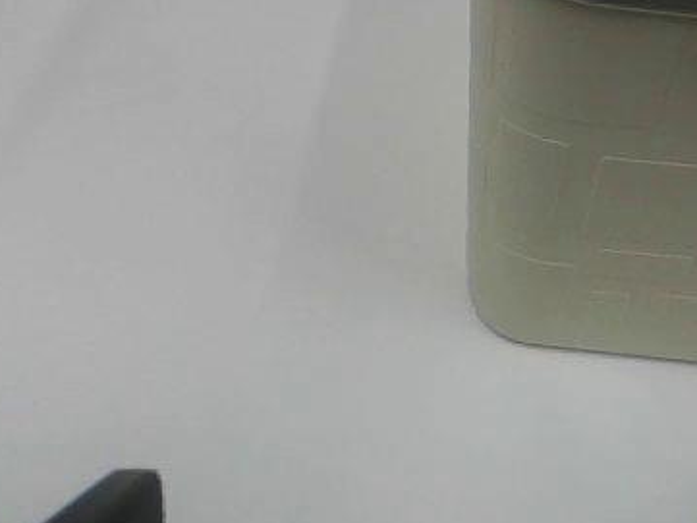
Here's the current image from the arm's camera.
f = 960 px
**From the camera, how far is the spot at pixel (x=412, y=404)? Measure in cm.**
About 40.0 cm.

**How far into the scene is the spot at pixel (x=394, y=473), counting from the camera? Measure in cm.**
The spot at pixel (x=394, y=473) sits about 38.0 cm away.

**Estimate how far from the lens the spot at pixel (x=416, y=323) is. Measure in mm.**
Somewhere near 426 mm.

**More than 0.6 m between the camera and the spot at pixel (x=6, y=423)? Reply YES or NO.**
NO

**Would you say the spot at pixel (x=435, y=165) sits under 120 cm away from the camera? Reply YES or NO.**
YES

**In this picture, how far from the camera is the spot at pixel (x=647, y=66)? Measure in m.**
Around 0.288 m.

